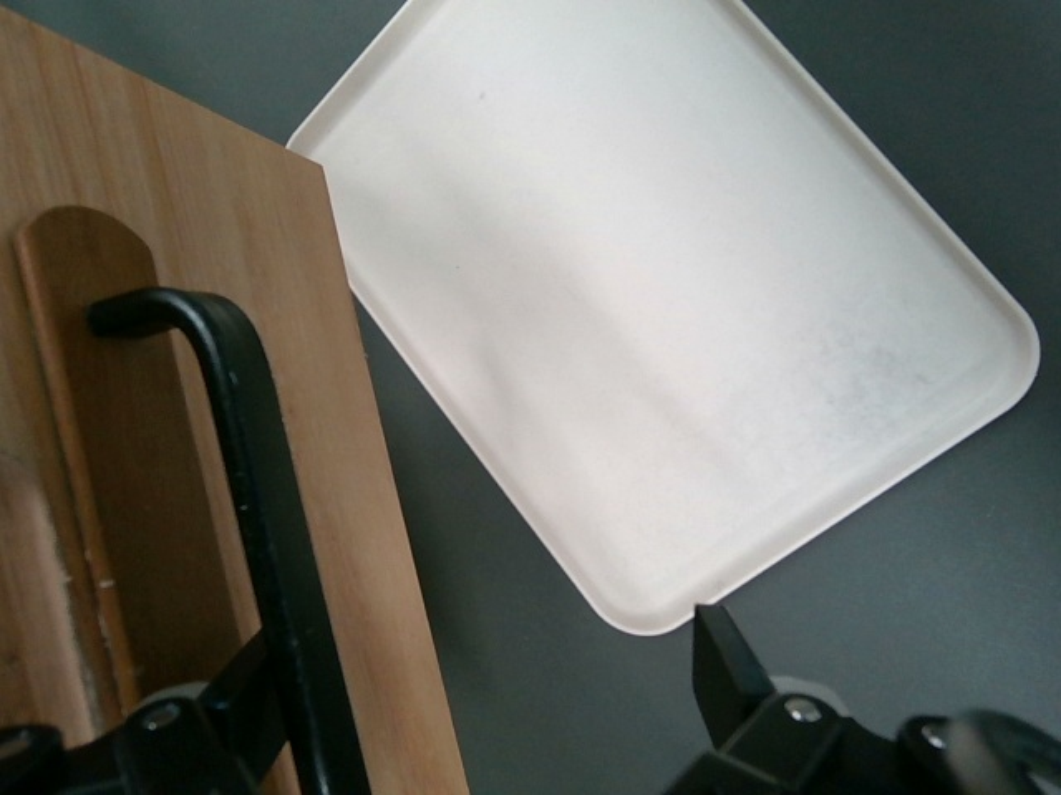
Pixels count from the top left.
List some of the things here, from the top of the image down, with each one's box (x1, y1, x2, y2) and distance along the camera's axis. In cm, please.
- white plastic tray: [290, 0, 1038, 634], 35.6 cm
- wooden box: [0, 10, 466, 793], 12.9 cm

